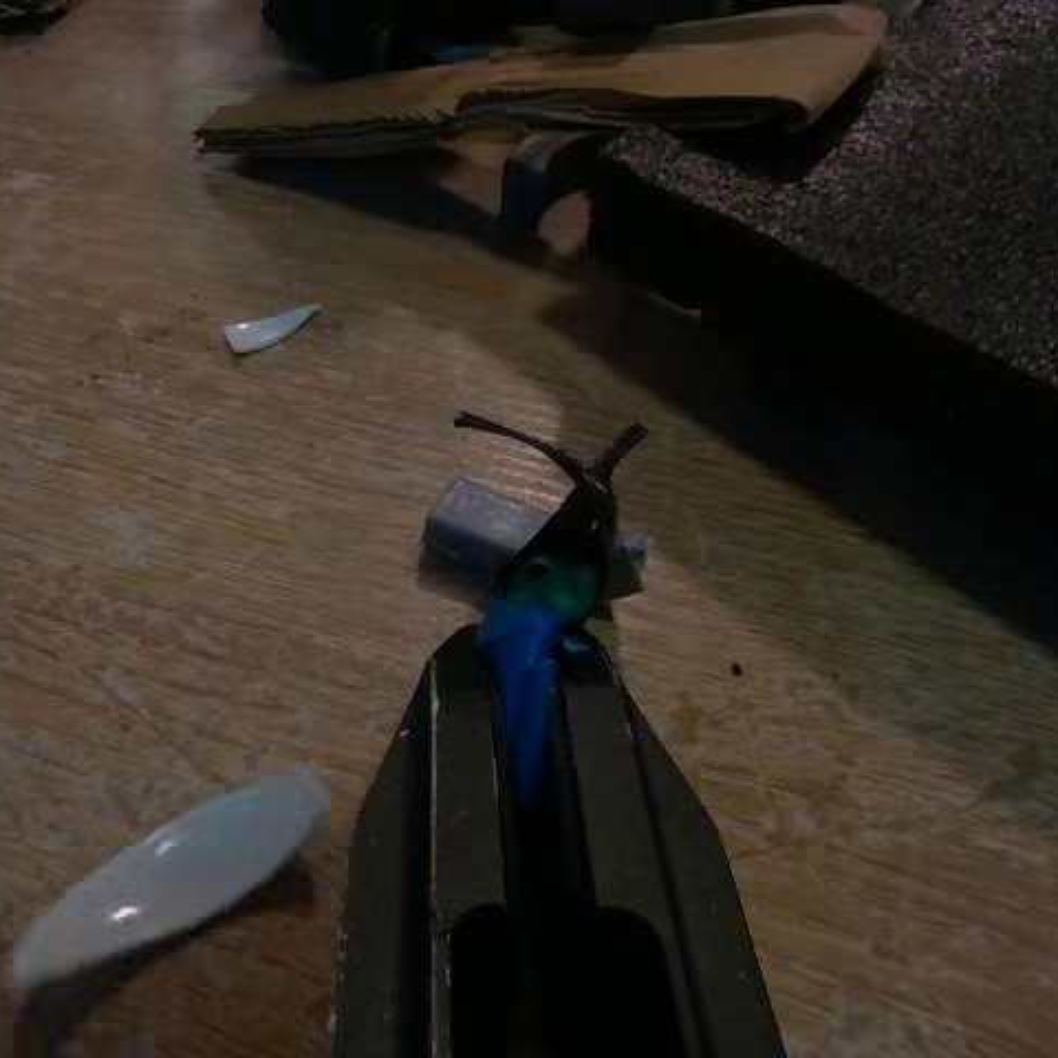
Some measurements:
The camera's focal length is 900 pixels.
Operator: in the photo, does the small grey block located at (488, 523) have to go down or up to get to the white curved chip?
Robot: down
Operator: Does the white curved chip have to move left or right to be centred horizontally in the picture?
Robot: right
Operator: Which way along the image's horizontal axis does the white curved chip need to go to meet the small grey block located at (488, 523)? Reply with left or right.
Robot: right
